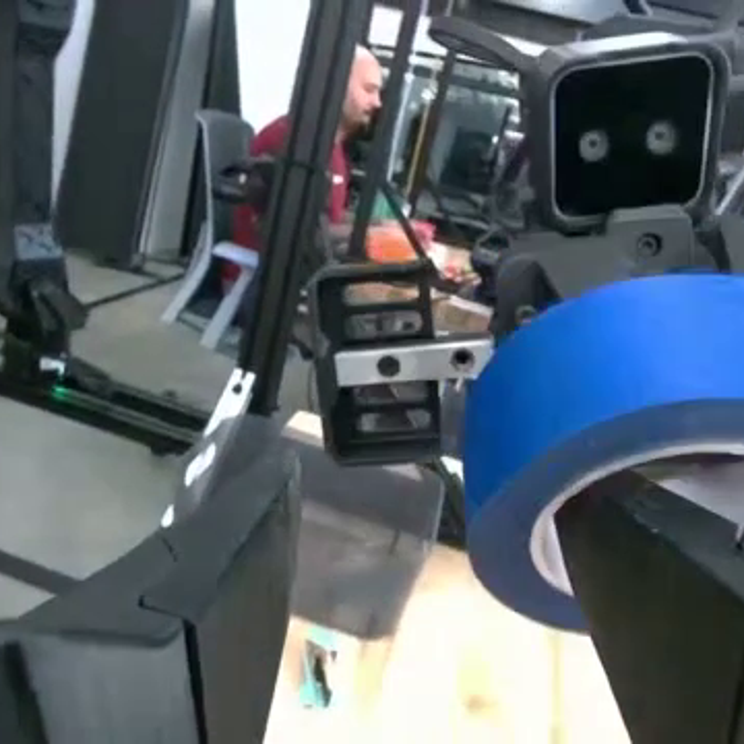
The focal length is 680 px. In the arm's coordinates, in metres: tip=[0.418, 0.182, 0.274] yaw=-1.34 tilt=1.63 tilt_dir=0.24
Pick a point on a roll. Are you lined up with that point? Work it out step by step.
Roll: at (672, 393)
Going straight down, the gripper lands at: (443, 482)
Offset right in the image ≈ 0.021 m
Offset up in the image ≈ -0.019 m (measured in the arm's xy plane; from this camera angle, the point appears above the landing spot)
Image right, in the arm's axes = (cos(yaw), sin(yaw)) = (cos(-1.34), sin(-1.34)) = (0.229, -0.973)
Image up, in the arm's axes = (-sin(yaw), cos(yaw)) = (0.973, 0.229)
Move = offset right × image right + offset up × image up = 0.021 × (0.229, -0.973) + (-0.019) × (0.973, 0.229) = (-0.014, -0.025) m
Target = tip + move = (0.418, 0.182) + (-0.014, -0.025) = (0.404, 0.157) m
Length of the move = √((-0.014)² + (-0.025)²) = 0.029 m
Lined up (within 0.02 m)? 0.029 ≥ 0.02, so no
